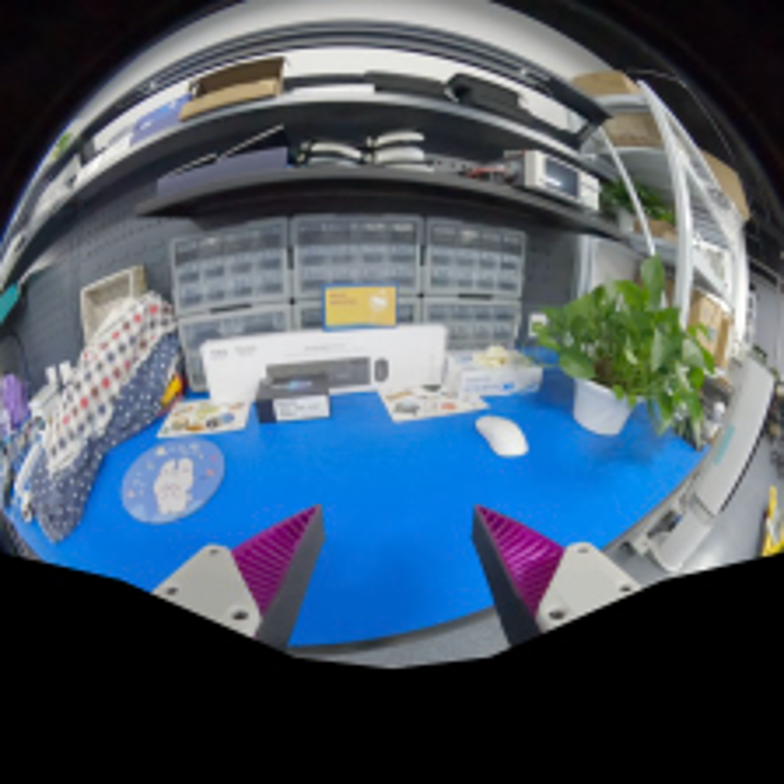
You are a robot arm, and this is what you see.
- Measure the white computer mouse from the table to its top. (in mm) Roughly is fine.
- approximately 29 mm
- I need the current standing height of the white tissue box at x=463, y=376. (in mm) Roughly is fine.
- approximately 71 mm
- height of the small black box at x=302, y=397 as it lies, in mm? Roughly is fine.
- approximately 53 mm
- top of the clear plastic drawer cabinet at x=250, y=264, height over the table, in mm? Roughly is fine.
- approximately 360 mm
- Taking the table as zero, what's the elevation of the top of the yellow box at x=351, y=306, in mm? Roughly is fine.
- approximately 224 mm
